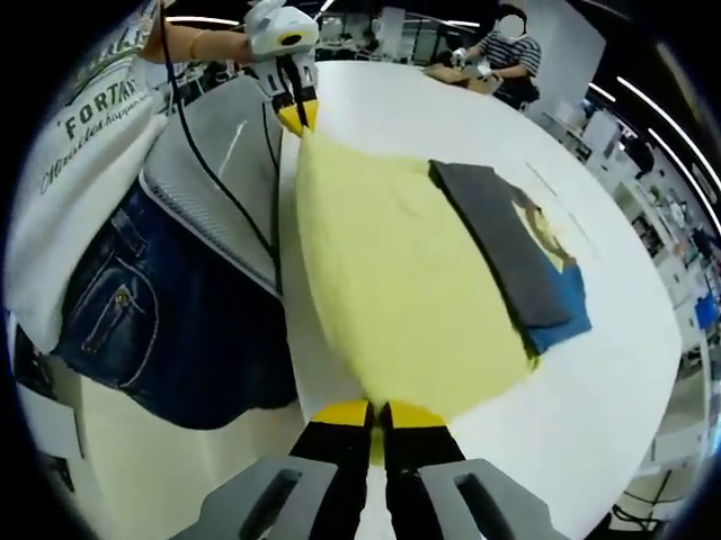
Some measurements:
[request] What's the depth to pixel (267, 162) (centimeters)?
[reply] approx. 31.8 centimeters
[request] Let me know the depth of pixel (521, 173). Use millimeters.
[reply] approx. 414 millimeters
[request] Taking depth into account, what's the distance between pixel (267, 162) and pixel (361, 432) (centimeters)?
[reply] approx. 38.9 centimeters
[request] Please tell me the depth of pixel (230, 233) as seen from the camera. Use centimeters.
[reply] approx. 17.9 centimeters
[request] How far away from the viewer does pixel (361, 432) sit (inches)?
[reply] approx. 3.1 inches
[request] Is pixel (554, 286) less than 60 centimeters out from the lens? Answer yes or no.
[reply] yes
